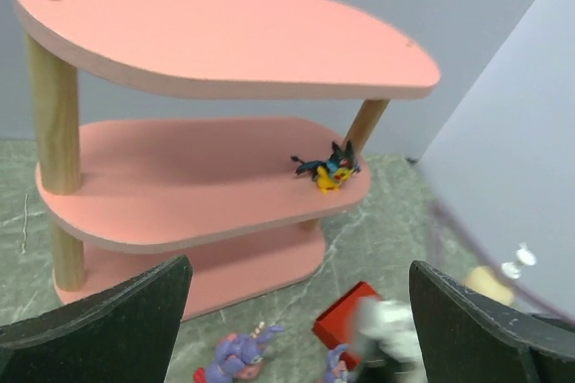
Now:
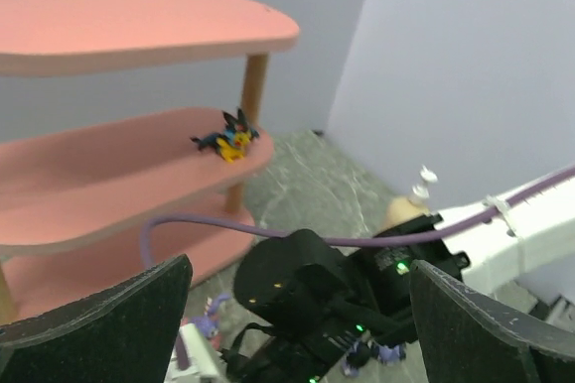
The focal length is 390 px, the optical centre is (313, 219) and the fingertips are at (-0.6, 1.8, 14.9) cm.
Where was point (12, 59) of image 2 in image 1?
[149, 77]
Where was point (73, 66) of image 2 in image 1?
[205, 92]
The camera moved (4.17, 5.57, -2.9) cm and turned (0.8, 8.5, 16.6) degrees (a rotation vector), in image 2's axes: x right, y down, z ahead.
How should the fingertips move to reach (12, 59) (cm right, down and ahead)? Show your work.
Same point in image 1: (149, 77)
Lens distortion: small
Without the rotation = (149, 77) rotated by (-0.8, -8.5, -16.6) degrees = (40, 137)
Disparity in y = 137 - 59 = 78 px
Pixels from centre = 137 - 219 = -82 px
Depth = (focal length * move down - pixels from centre * move ahead) / disparity = (390 * 5.57 - (-82) * (-2.9)) / 78 = (2172.3 - 237.8) / 78 = 1934.5 / 78 = 24.8 cm
Right of the camera: about -19.4 cm
Down from the camera: about -10.3 cm
From the fingertips = (right, down, depth) - fingertips = (-19.4, -10.3, 24.8) - (-0.6, 1.8, 14.9) = (-18.8, -12.1, 9.9) cm
If I closed now, would that point be between the fingertips? no
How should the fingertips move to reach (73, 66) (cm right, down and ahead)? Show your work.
Same point in image 1: (205, 92)
Lens distortion: small
Without the rotation = (205, 92) rotated by (-0.8, -8.5, -16.6) degrees = (107, 137)
Disparity in y = 137 - 66 = 71 px
Pixels from centre = 137 - 219 = -82 px
Depth = (focal length * move down - pixels from centre * move ahead) / disparity = (390 * 5.57 - (-82) * (-2.9)) / 71 = (2172.3 - 237.8) / 71 = 1934.5 / 71 = 27.2 cm
Right of the camera: about -16.9 cm
Down from the camera: about -10.8 cm
From the fingertips = (right, down, depth) - fingertips = (-16.9, -10.8, 27.2) - (-0.6, 1.8, 14.9) = (-16.3, -12.6, 12.3) cm
If I closed now, would that point be between the fingertips? no
